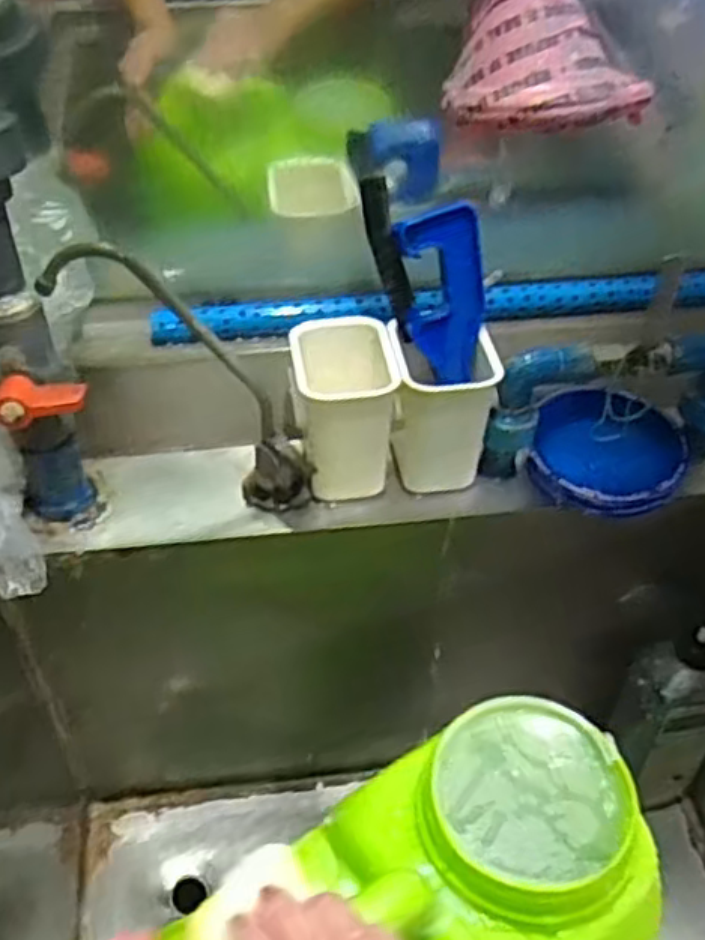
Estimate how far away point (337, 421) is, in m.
0.654
